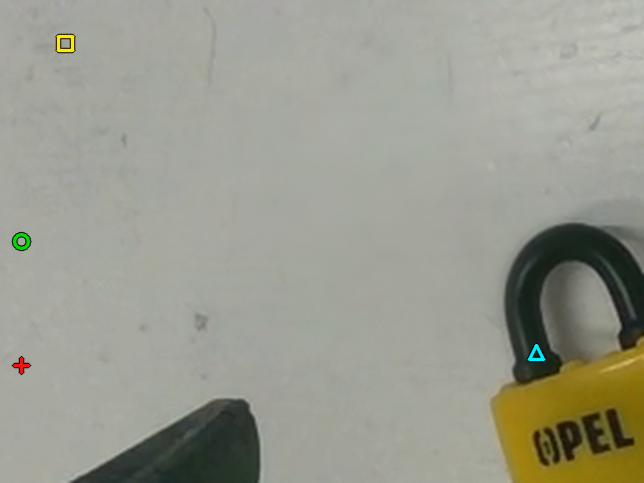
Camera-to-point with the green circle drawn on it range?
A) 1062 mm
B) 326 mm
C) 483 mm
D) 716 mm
B
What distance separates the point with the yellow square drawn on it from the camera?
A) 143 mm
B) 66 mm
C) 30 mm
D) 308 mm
D
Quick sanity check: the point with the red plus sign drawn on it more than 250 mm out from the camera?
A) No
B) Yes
B
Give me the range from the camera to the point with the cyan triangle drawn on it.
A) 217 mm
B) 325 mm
A
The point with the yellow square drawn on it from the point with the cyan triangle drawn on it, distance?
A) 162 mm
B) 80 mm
A
